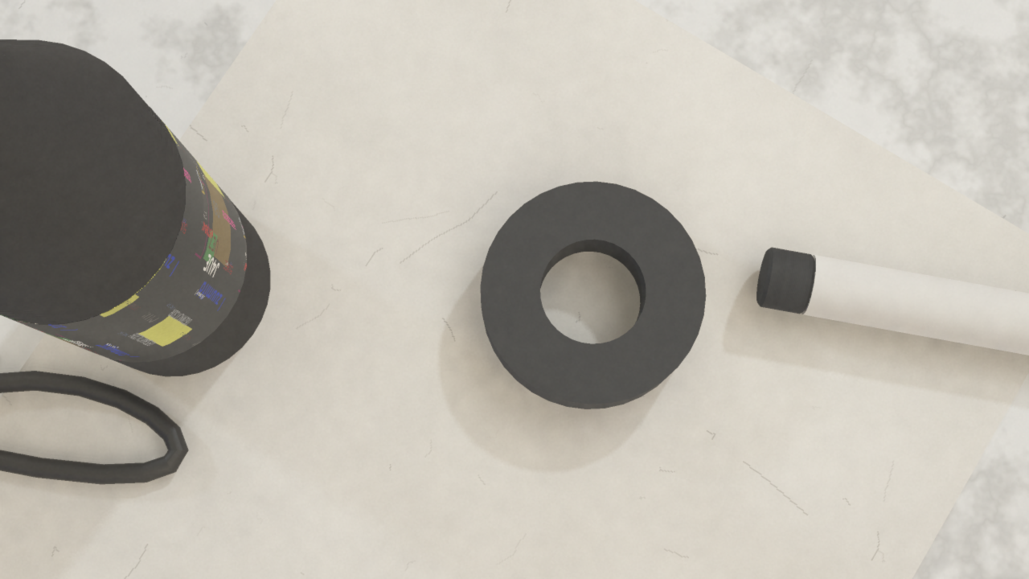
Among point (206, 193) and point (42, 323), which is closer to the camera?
point (42, 323)

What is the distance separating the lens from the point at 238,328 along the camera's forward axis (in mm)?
408

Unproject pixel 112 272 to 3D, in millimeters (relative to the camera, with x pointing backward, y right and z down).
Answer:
(-292, -86, -4)

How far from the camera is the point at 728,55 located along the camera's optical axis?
44.5 centimetres

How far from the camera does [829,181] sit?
1.435 ft

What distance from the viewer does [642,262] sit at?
413mm

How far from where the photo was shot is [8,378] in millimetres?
420

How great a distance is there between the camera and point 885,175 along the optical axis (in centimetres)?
43.8

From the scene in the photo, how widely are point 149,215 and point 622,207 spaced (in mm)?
166

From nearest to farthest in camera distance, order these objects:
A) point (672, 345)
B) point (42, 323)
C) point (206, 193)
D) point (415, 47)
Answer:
point (42, 323), point (206, 193), point (672, 345), point (415, 47)

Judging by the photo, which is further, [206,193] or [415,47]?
[415,47]

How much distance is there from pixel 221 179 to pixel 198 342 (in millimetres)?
71

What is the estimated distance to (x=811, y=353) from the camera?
0.428 meters

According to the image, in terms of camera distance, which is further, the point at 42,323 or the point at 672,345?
the point at 672,345

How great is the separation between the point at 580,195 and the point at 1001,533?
16.6cm

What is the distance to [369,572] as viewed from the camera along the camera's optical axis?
416 millimetres

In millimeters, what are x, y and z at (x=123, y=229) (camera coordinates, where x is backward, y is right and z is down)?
(-287, -82, -13)

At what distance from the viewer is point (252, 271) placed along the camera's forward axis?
1.316 ft

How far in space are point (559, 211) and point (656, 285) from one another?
37 mm

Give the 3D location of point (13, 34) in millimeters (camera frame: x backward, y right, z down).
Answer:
(-445, -164, -83)

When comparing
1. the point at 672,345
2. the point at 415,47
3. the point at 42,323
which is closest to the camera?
the point at 42,323

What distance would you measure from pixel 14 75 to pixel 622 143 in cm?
22.7

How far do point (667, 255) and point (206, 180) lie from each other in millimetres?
142
